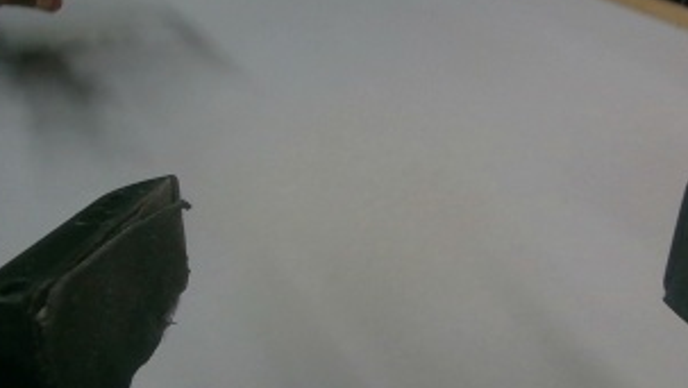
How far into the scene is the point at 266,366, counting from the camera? Roughly 20 centimeters.
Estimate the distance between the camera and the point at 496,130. 30 centimeters from the camera.
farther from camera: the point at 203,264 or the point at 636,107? My answer is the point at 636,107.
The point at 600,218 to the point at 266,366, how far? roughly 17 centimeters
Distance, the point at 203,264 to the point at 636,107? Roughly 28 centimeters.
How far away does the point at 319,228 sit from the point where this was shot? 25 centimeters or so.
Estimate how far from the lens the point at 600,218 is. Close to 24 centimeters.
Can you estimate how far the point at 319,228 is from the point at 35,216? 14 centimeters
